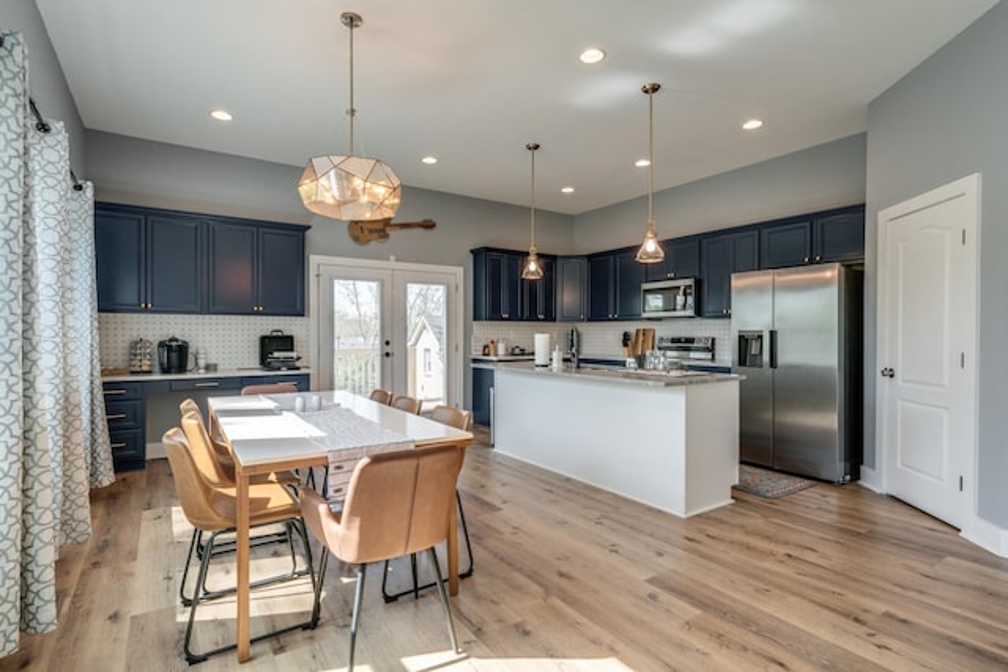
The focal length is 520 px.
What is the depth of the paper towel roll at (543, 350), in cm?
503.9
